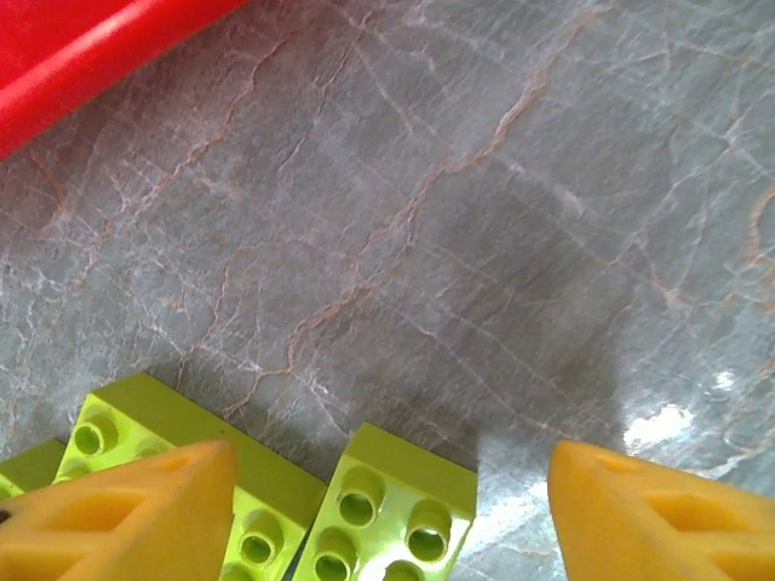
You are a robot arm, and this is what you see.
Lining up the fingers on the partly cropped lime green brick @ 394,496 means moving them 0.0 cm to the left and 1.2 cm down.
